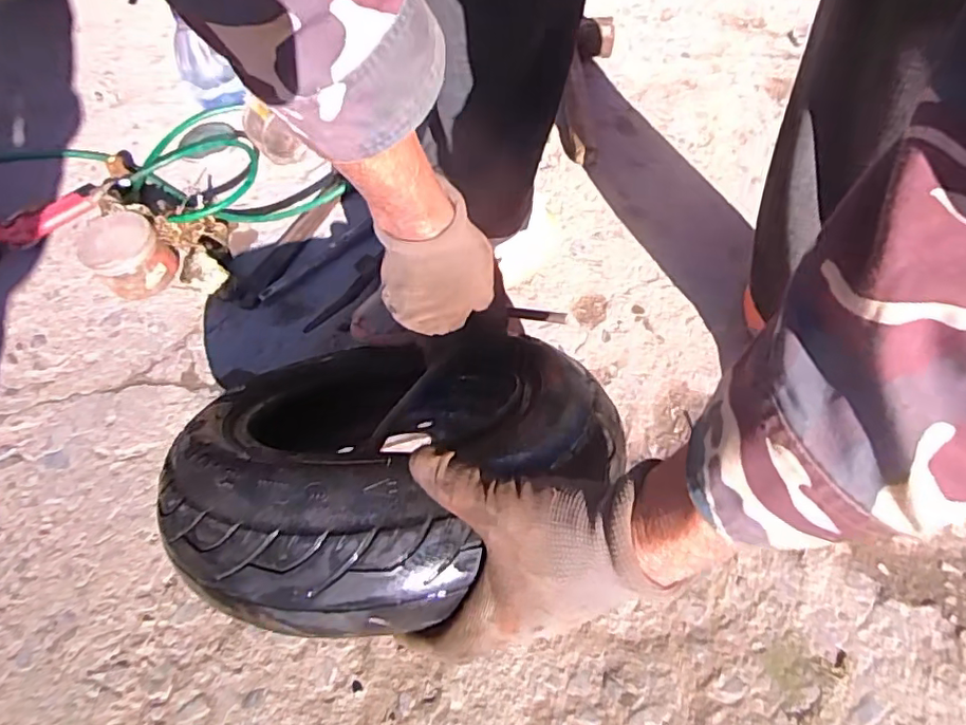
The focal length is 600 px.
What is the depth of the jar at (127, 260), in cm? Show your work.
Opposite edges: (92, 218), (164, 290)
Actual size ~ 11.9 cm
Size in the image = sqrt((164 - 92)**2 + (290 - 218)**2) = 102 px
Distance = focal length * actual size / size in the image = 600 * 11.9 / 102 = 70.0 cm
